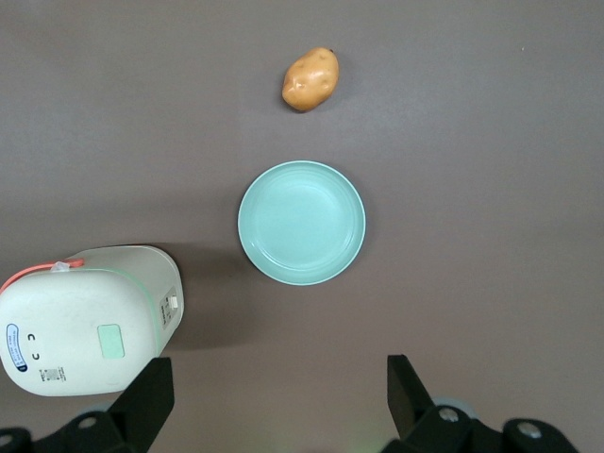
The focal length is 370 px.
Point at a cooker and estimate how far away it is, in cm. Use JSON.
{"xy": [90, 322], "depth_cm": 42.9}
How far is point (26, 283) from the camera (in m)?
0.428
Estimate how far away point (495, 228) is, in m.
0.602
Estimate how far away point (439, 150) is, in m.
0.575
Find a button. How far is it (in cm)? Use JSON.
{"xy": [111, 341], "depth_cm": 43.5}
